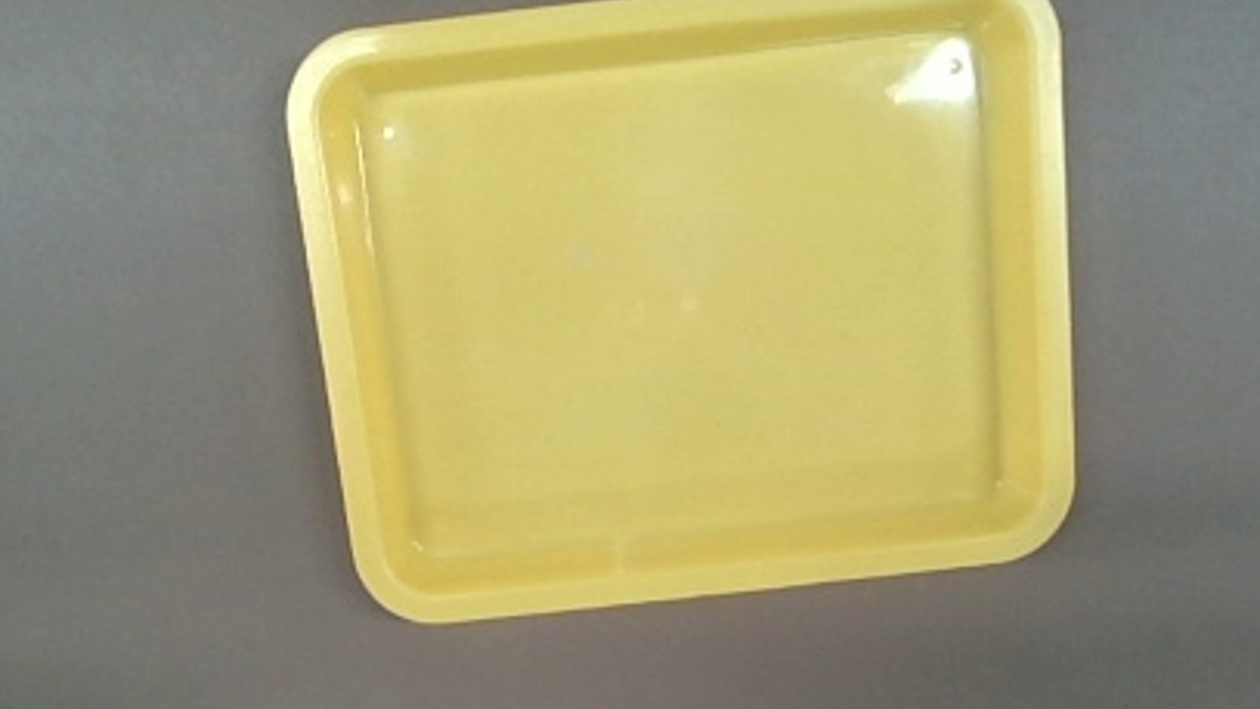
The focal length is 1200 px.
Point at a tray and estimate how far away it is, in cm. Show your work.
Position in the image: (691, 277)
Edge pixels: (320, 334), (1062, 253)
Span in the image = sqrt((1062 - 320)^2 + (334 - 253)^2) = 746 px
Actual span ≈ 33.0 cm
Distance = focal length * actual span / span in the image = 1200 * 33.0 / 746 = 53.1 cm
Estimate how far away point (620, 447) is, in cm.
56.9
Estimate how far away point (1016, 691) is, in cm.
59.3
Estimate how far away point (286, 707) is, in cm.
59.4
